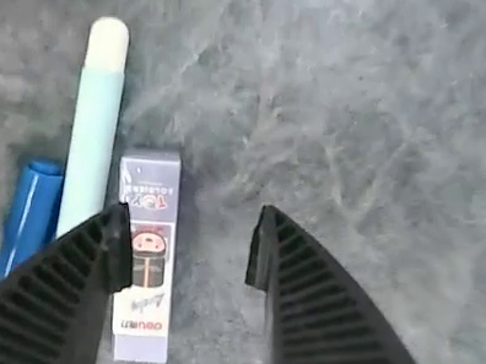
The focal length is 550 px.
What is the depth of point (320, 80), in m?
0.158
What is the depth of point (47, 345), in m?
0.089
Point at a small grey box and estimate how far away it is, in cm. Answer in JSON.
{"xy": [146, 299], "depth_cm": 15.2}
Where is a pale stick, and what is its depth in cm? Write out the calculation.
Pixel: (96, 121)
Edge pixels: (73, 126), (115, 132)
Span in pixels = √((115 - 73)² + (132 - 126)²) = 42 px
Actual span ≈ 1.2 cm
Depth = focal length × actual span / span in pixels = 550 × 1.2 / 42 = 15.7 cm
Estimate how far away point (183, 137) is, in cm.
16.1
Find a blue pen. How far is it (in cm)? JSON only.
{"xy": [27, 213], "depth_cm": 15.7}
